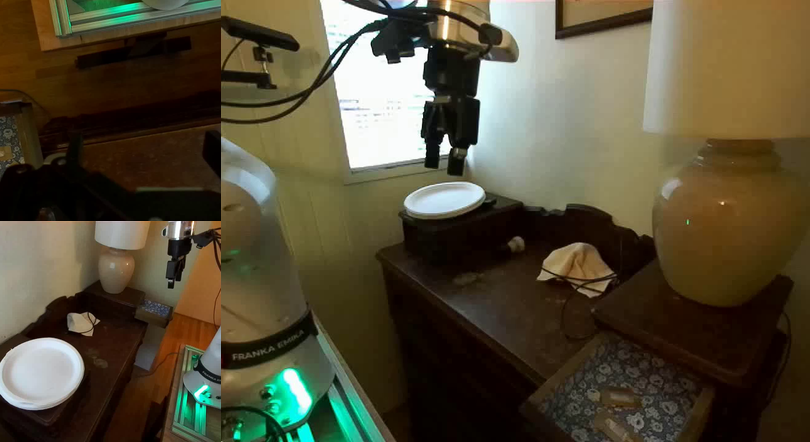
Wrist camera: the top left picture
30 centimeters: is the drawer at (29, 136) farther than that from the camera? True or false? True.
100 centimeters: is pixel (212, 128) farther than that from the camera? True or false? False.
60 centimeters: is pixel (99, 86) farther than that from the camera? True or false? True.
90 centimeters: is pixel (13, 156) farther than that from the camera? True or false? False.
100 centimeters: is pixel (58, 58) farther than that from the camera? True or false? True.
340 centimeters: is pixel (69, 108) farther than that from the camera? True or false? False.
